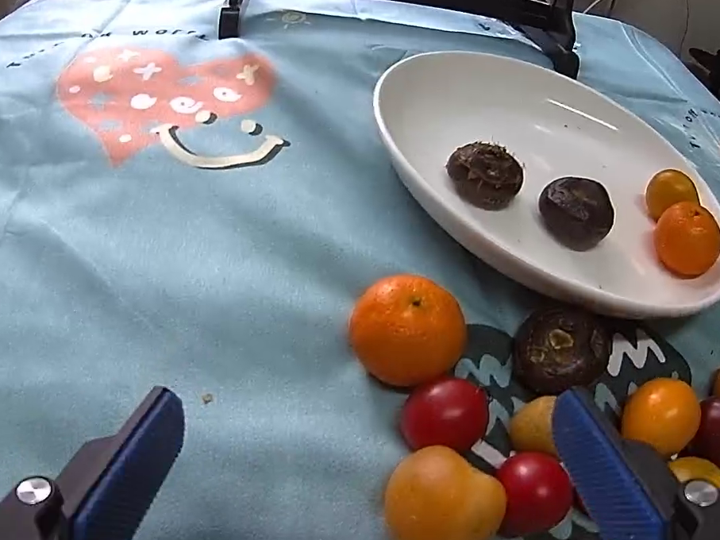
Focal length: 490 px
To approach the dark mottled brown fruit at (562, 347) from the side facing the orange at (407, 329), do I come in from the left or right, in the camera view? Return JSON. Answer: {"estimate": "left"}
In Hebrew reading order, which of the orange at (407, 329) or the dark mottled brown fruit at (562, 347) would be read last? Return JSON. Answer: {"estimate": "the orange"}
